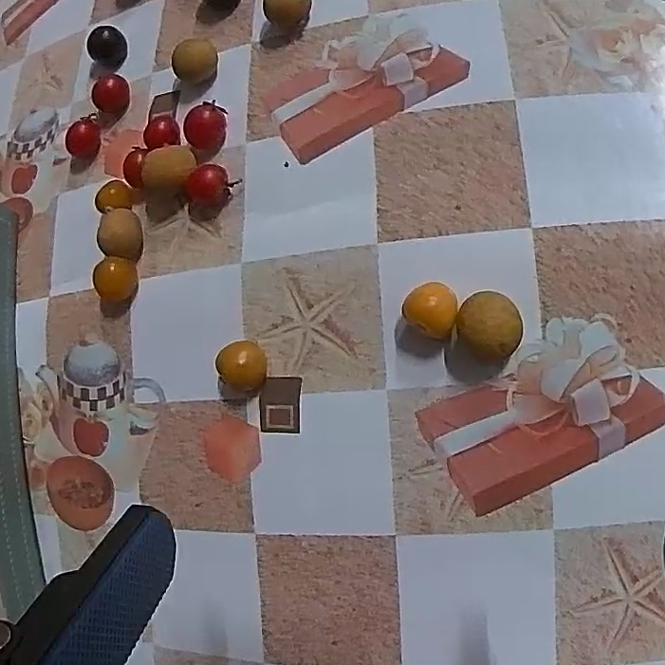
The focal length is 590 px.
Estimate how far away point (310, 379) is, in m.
0.255
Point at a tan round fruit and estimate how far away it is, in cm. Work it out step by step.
Position in the image: (487, 320)
Edges: (465, 300), (514, 350)
Apparent span = √((514 − 465)² + (350 − 300)²) = 70 px
Actual span ≈ 2.7 cm
Distance from the camera = focal length × actual span ÷ apparent span = 590 × 2.7 ÷ 70 = 22.8 cm
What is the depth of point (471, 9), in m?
0.258
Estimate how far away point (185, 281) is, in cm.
27.1
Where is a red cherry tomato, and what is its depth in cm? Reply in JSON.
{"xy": [207, 119], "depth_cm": 26.1}
